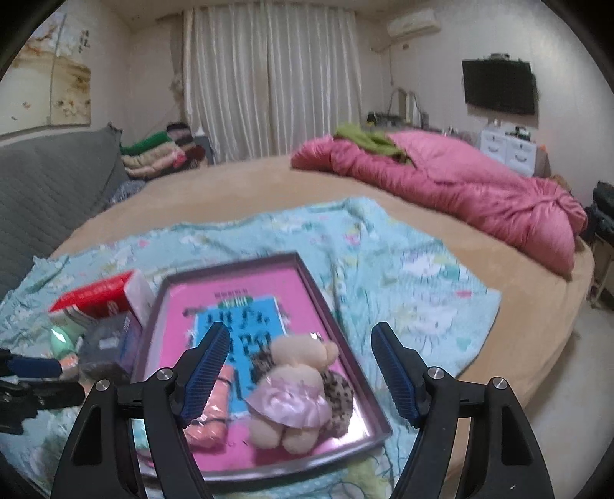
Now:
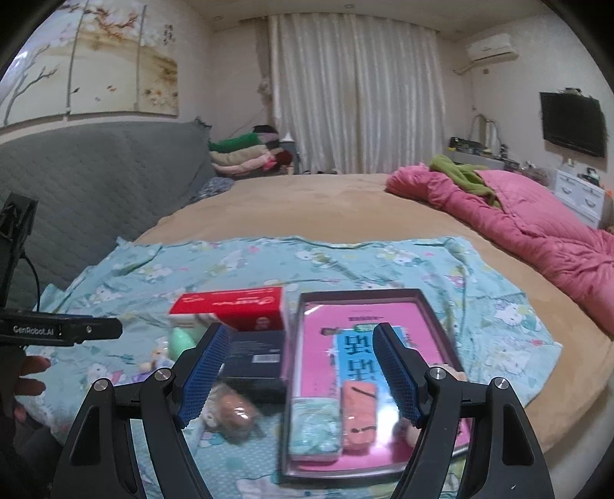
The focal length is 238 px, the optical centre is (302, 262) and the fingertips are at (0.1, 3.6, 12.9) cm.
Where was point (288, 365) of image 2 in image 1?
[137, 349]
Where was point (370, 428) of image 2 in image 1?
[215, 420]
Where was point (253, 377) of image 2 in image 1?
[98, 362]
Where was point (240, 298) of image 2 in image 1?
[98, 287]
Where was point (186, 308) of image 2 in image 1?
[60, 306]
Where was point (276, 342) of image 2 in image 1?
[119, 326]
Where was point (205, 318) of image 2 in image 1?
[72, 312]
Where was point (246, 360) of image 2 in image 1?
[96, 346]
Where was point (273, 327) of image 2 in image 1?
[120, 311]
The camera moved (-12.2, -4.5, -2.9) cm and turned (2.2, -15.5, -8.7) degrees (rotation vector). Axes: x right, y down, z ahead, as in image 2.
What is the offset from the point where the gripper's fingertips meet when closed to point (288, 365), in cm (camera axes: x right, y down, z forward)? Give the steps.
Same point in image 1: (137, 349)
Lens distortion: too large to triangulate
Estimated depth ≈ 27.1 cm
Right of the camera ≈ -1.8 cm
Down from the camera ≈ 12.5 cm
Offset = (right, down, depth) - fingertips = (-1.8, 12.5, 27.1) - (0.1, 3.6, 12.9) = (-1.9, 8.9, 14.2) cm
Between the fingers? no
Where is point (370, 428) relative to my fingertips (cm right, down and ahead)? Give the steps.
Same point in image 1: (215, 420)
Lens distortion: too large to triangulate
Estimated depth ≈ 20.1 cm
Right of the camera ≈ 7.3 cm
Down from the camera ≈ 17.6 cm
Offset = (right, down, depth) - fingertips = (7.3, 17.6, 20.1) - (0.1, 3.6, 12.9) = (7.2, 14.0, 7.2) cm
Between the fingers? no
